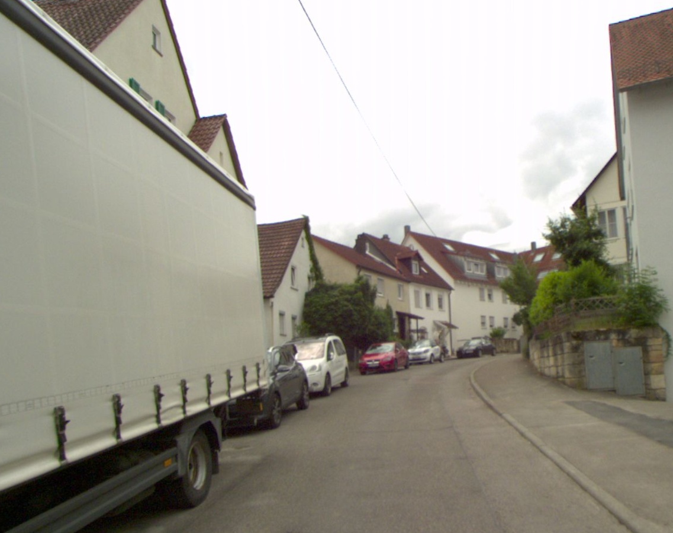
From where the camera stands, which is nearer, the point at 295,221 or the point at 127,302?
the point at 127,302

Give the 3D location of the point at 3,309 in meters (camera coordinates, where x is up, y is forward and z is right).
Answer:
(-0.24, 3.01, -1.66)

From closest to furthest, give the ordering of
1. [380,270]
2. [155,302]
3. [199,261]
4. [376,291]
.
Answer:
[155,302] → [199,261] → [376,291] → [380,270]

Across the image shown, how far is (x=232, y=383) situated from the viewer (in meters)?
6.20

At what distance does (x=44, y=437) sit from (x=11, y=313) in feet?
2.25

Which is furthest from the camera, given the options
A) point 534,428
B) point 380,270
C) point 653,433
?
point 380,270

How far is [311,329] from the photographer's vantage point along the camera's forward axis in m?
30.1

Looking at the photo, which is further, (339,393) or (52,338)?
(339,393)

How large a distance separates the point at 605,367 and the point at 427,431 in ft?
19.4

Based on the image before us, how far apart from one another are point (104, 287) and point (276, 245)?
25468 millimetres

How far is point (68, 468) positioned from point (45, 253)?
49.0 inches

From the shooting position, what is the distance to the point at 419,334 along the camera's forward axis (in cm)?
4102

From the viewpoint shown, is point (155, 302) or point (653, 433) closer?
point (155, 302)

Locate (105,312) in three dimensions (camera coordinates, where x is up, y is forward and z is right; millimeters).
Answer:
(-335, 3899, -1522)

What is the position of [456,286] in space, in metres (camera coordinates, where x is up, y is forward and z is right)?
(-1.90, 49.67, 11.43)

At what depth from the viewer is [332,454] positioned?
7.73 metres

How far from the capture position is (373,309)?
96.5 ft

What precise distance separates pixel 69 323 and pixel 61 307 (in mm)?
120

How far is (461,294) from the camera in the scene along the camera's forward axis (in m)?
49.9

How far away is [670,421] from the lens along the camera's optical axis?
26.7ft

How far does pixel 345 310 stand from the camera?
92.9 feet

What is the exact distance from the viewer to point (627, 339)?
1230 cm

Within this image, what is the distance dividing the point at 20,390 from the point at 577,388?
12.2m
